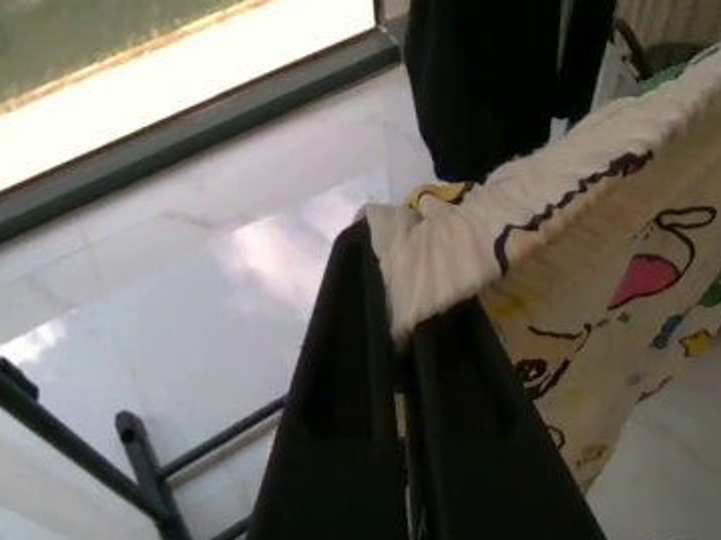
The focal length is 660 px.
The z-distance from the camera to the point at 85,75 is 1.2 m.
The point at 157,193 lies at roughly 1.3 m from the camera.
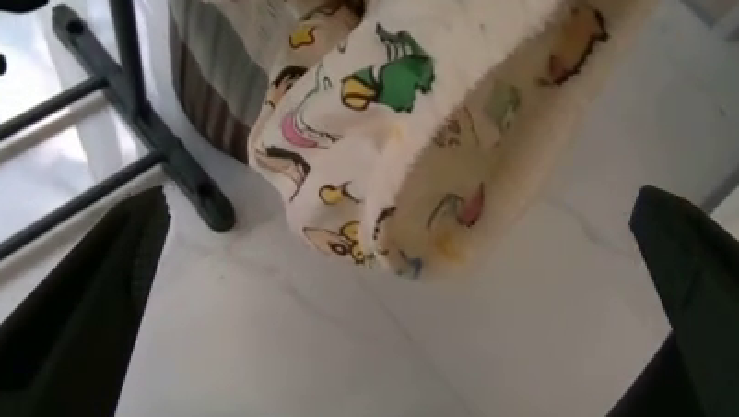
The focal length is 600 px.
The z-distance from the camera to the point at 273,353 is 0.8 m.
The point at 585,257 lies at roughly 1.0 m from the camera.
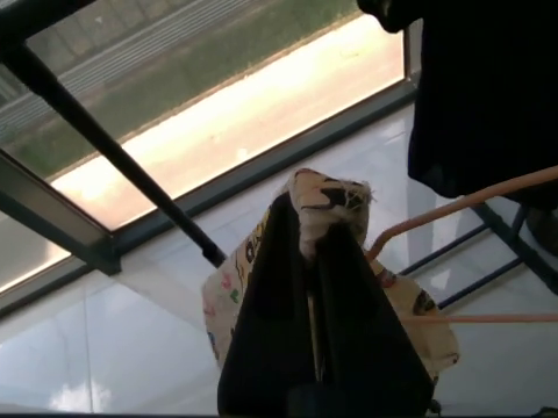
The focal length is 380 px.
The z-distance from the camera to the point at 321,40 is 1.3 m.
The point at 274,53 lies at roughly 1.3 m from the camera.
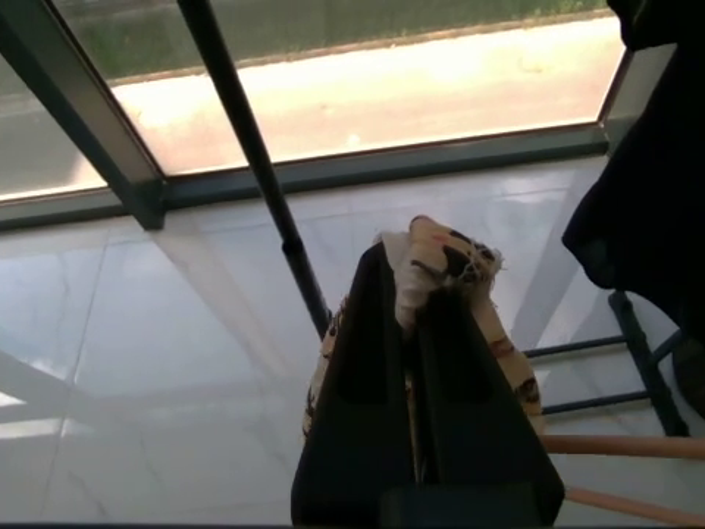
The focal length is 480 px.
The z-distance from the camera to the point at 674,391 is 1.1 m.
The point at 40,469 lies at roughly 1.1 m from the camera.
